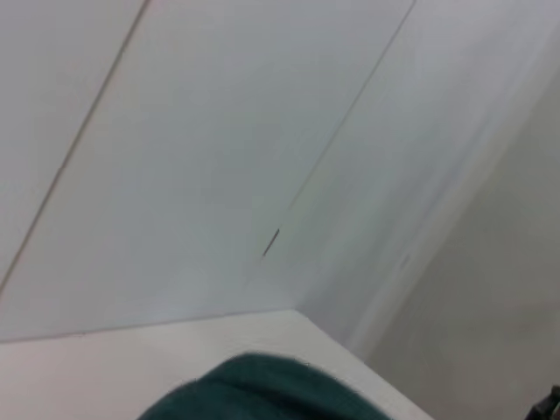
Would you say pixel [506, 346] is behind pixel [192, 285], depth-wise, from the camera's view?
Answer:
Yes
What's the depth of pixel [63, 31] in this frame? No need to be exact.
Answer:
Roughly 346 mm
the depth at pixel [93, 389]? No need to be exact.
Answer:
Roughly 475 mm
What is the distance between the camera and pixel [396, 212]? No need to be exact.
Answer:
Roughly 1101 mm
